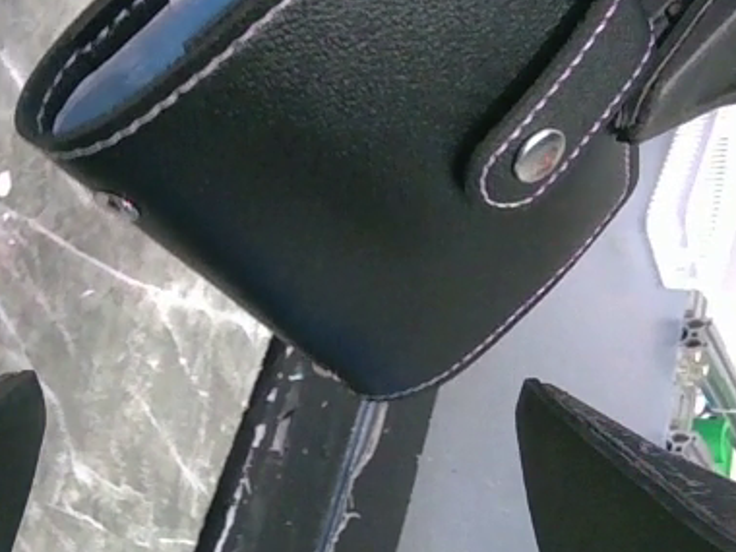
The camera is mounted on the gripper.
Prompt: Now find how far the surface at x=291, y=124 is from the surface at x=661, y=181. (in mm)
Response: 728 mm

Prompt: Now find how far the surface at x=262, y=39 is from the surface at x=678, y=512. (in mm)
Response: 70 mm

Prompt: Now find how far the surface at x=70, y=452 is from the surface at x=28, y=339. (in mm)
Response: 41 mm

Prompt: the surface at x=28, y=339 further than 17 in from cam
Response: no

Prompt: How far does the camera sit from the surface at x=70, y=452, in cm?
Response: 27.5 cm

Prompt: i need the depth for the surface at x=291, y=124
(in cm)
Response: 10.8 cm

